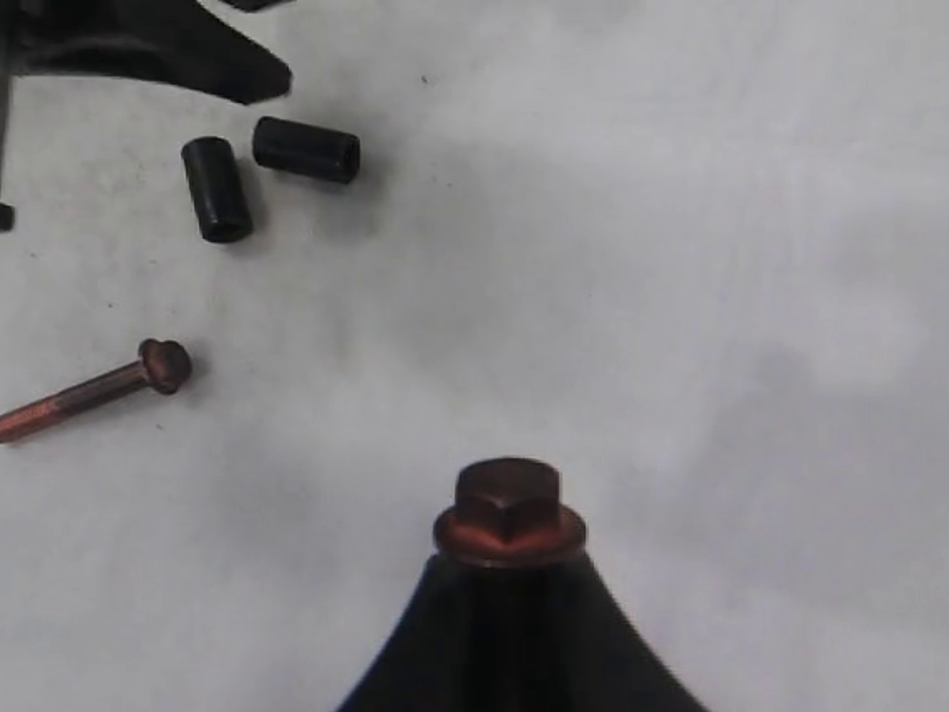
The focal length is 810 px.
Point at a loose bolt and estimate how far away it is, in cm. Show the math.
Location: (82, 397)
Endpoints: (10, 443), (186, 353)
Apparent size = sqrt((186 - 10)**2 + (443 - 353)**2) = 198 px
Physical size ~ 7.1 cm
Depth = focal length * physical size / apparent size = 810 * 7.1 / 198 = 29.0 cm
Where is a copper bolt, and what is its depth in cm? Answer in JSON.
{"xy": [511, 513], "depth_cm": 9.5}
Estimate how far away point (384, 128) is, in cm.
28.7
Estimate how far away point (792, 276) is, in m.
0.27
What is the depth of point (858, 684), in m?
0.24
